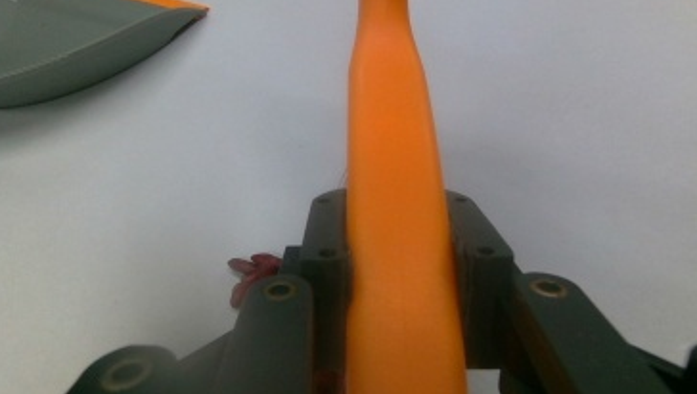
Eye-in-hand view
In camera coordinates, pixel (517, 303) has a depth of 2.6 inches.
In camera coordinates, pixel (546, 364) has a depth of 2.2 inches.
In camera coordinates, pixel (470, 6) has a depth of 10.1 inches.
In camera coordinates, pixel (81, 274) has a depth of 6.9 inches.
In camera coordinates, pixel (498, 352) has a depth of 2.9 inches.
In camera coordinates, pixel (223, 87) has a depth of 9.3 inches.
Pixel (14, 131) appears at a camera distance of 9.1 inches.
Between pixel (470, 6) and pixel (517, 303), the distance is 9.4 inches.
